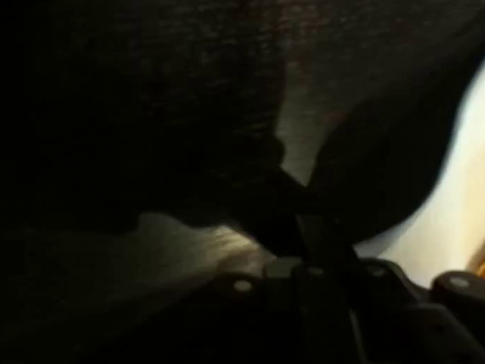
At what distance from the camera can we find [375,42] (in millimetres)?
151

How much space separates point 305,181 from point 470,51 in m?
0.068

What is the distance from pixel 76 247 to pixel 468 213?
0.145 meters

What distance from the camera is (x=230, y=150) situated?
14.7 cm

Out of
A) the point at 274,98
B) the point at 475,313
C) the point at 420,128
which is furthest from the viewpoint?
the point at 420,128

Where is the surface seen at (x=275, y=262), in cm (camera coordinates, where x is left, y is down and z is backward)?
(-0.9, 2.3, -14.6)

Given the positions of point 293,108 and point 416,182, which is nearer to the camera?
point 293,108

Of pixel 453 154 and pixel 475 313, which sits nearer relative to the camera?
pixel 475 313

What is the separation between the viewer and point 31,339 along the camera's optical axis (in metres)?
0.149

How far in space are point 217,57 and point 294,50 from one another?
22mm

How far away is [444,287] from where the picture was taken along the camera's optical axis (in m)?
0.121

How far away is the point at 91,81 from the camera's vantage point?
0.400ft

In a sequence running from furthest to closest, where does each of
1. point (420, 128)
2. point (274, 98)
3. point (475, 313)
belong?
point (420, 128)
point (274, 98)
point (475, 313)

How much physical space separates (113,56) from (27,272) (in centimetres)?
6.3

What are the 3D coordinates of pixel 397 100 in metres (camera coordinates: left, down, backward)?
(-0.049, -0.026, -0.165)

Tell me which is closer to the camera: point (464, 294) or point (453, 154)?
point (464, 294)

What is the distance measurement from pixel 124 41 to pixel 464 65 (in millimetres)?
111

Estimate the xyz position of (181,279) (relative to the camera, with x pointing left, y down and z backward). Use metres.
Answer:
(0.019, 0.031, -0.162)

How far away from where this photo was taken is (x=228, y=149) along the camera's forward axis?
0.483 ft

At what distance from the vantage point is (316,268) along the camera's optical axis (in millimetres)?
129

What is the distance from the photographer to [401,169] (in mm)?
181

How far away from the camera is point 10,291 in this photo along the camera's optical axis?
139mm

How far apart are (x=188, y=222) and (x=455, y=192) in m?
0.100
